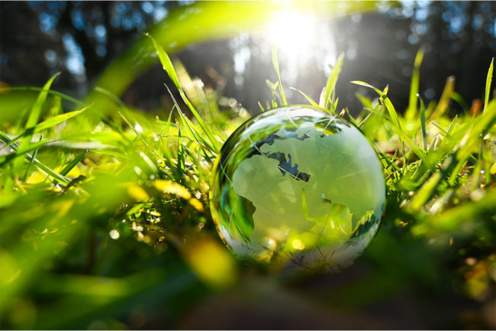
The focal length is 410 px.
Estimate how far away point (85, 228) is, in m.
0.127
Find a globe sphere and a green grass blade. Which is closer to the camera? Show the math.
Globe sphere: at (297, 189), depth ≈ 12.8 cm
Green grass blade: at (181, 92), depth ≈ 16.9 cm
Depths: 12.8 < 16.9
Closer to the camera: globe sphere
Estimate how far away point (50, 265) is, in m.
0.116
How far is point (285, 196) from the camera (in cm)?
12.8
